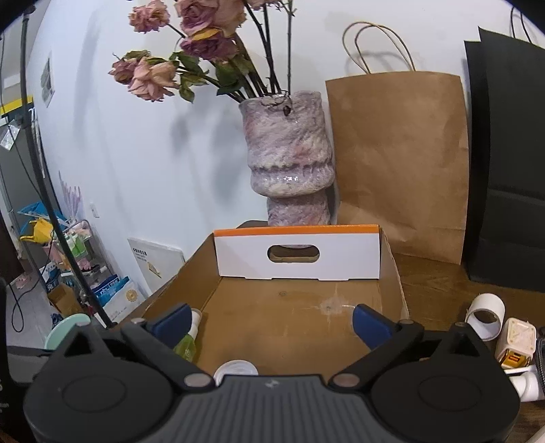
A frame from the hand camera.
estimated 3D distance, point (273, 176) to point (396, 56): 27.7 centimeters.
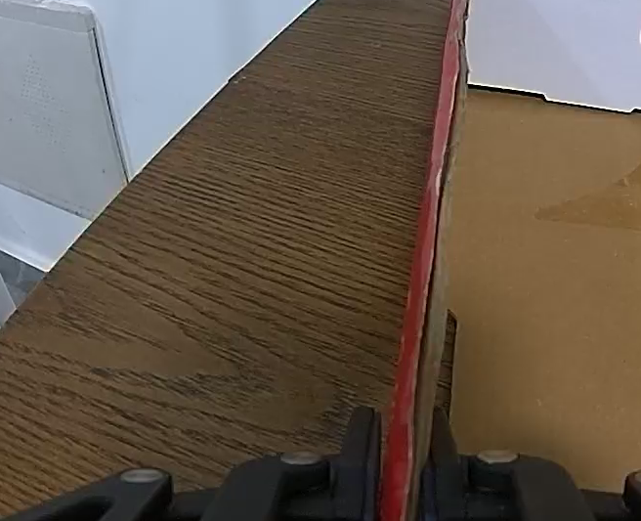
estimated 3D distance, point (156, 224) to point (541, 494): 19.3 centimeters.
